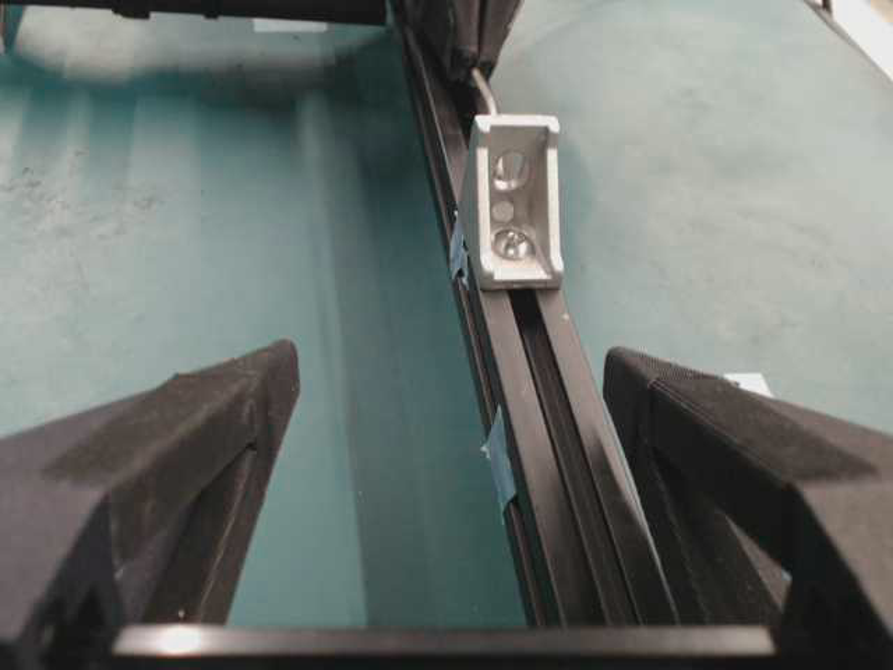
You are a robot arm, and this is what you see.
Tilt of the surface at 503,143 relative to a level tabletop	85°
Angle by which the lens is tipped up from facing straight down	46°
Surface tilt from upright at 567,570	87°
